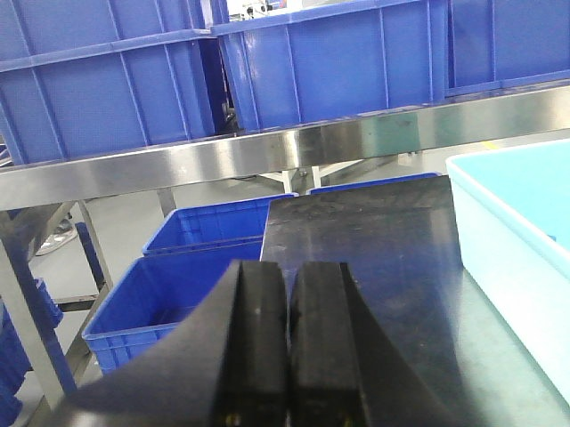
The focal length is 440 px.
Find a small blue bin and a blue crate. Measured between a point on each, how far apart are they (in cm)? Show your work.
Small blue bin: pixel (351, 58), depth ≈ 65.1 cm
Blue crate: pixel (161, 288), depth ≈ 112.4 cm
Gap across the image ≈ 59.8 cm
Depth gap = 112.4 − 65.1 = 47.3 cm
Straight-line distance = √(gap across the image² + depth gap²) = √(59.8² + 47.3²) = 76.2 cm
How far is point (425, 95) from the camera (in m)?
0.66
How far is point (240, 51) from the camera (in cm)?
65.1
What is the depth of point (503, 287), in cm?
31.4
